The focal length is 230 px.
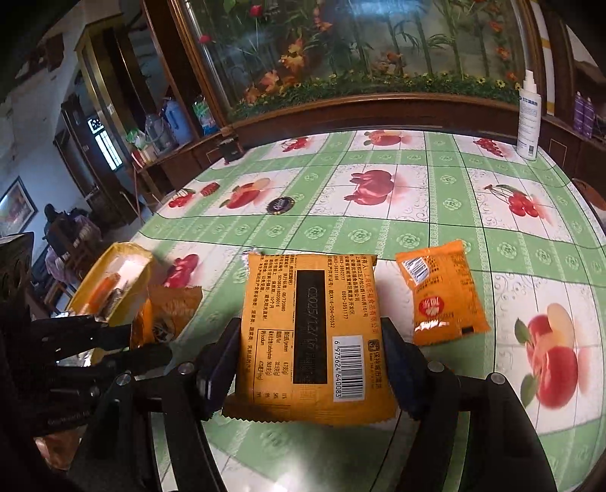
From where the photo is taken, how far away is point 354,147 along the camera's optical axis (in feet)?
1.28

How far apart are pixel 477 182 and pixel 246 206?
333mm

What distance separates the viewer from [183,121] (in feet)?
3.99

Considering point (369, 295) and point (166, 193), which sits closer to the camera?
point (369, 295)

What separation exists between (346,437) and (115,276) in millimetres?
347

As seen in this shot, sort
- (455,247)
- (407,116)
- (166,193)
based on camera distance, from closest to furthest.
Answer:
(455,247) → (407,116) → (166,193)

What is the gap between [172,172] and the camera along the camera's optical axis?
4.623 feet

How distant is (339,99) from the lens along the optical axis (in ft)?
2.99

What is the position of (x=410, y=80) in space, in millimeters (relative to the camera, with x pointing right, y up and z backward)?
(467, 834, -757)

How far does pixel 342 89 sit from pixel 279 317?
1209 millimetres

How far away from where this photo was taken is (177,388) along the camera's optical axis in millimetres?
62

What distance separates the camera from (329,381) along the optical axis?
90 millimetres

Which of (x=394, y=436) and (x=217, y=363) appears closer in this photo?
(x=217, y=363)

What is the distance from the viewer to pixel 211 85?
1.02 meters

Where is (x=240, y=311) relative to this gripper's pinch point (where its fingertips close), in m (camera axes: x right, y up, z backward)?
(-0.063, -0.009, -0.073)

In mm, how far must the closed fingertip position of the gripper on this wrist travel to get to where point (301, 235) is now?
139

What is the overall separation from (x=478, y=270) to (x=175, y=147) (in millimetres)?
1844

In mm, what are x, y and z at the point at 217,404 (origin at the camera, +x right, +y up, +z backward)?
(-33, -53, -69)

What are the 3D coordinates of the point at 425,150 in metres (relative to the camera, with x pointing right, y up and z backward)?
(0.194, 0.186, -0.326)

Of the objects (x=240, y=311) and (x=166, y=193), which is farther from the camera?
(x=166, y=193)

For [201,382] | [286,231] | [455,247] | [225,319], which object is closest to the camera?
[201,382]

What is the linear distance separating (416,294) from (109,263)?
0.47m

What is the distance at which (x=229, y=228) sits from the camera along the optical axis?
1.001ft

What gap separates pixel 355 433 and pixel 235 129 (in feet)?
4.85

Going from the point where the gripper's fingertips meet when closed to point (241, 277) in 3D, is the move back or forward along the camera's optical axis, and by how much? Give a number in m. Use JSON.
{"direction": "forward", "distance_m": 0.103}

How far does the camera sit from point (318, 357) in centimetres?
9.7

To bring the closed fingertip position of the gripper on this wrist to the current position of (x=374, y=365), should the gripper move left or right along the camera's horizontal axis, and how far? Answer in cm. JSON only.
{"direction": "right", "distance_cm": 2.8}
